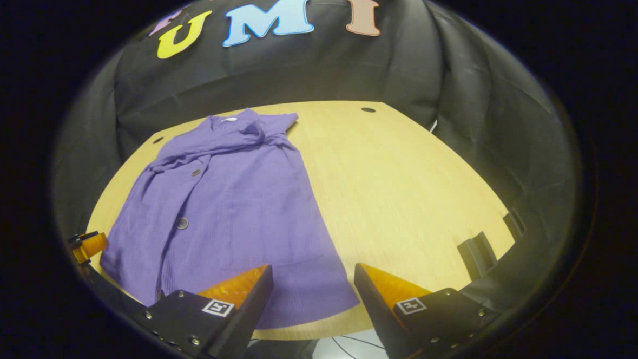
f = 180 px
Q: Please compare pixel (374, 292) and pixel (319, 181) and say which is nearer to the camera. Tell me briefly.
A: Pixel (374, 292) is nearer.
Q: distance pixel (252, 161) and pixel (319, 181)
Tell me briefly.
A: Approximately 13.1cm.
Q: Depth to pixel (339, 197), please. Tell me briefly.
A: 24.8cm or so.
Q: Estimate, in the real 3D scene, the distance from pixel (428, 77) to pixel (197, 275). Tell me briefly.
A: Around 96.2cm.
